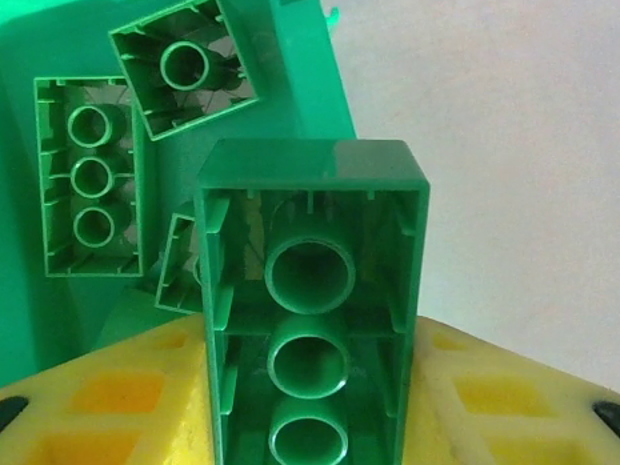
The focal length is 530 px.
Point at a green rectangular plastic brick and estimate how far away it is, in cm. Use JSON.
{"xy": [312, 225], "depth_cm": 7.9}
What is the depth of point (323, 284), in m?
0.082
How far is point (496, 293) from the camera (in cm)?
19.0
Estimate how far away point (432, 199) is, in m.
0.187
